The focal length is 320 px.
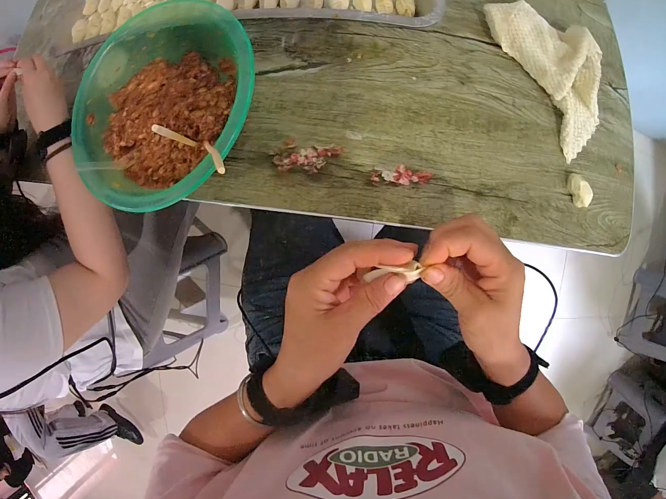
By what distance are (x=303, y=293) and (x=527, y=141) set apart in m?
0.30

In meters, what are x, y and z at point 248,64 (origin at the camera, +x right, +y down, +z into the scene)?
(-0.075, -0.164, 0.242)

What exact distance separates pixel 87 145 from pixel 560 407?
0.61 m

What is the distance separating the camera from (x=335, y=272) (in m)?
0.22

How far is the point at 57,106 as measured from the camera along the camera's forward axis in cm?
27.7

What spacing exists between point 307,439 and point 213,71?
0.40 meters

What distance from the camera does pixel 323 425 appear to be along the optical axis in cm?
25.9

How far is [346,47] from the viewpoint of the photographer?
302 mm

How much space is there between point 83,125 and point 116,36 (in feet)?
0.38

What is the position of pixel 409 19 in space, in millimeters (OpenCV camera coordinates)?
(80, -229, 251)

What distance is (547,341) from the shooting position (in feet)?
3.66

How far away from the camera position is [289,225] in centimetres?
52.9

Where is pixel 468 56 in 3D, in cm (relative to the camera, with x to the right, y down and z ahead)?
(16.0, -22.1, 29.4)

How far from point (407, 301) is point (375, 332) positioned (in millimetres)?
68

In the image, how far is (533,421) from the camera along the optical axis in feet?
0.80

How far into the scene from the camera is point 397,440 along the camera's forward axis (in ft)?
0.73

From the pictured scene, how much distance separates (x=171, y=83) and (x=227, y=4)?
125 mm

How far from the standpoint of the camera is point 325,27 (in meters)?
0.30
